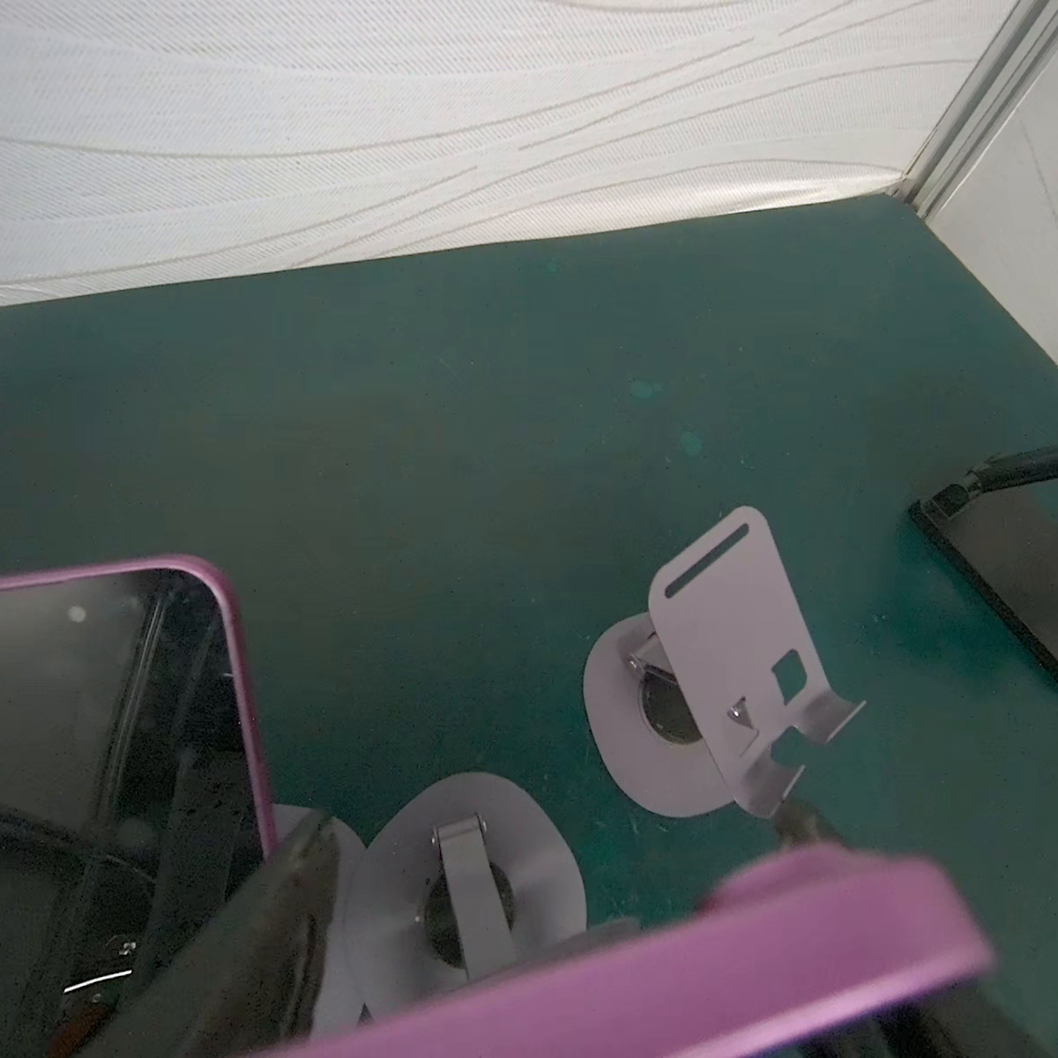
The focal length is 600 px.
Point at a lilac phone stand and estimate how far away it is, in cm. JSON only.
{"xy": [706, 677], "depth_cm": 19.5}
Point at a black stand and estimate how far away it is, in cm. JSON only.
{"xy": [1006, 545], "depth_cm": 32.6}
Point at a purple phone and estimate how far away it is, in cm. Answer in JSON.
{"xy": [48, 718], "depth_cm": 11.8}
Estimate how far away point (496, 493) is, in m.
0.308
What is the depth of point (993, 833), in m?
0.259
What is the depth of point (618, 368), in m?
0.363
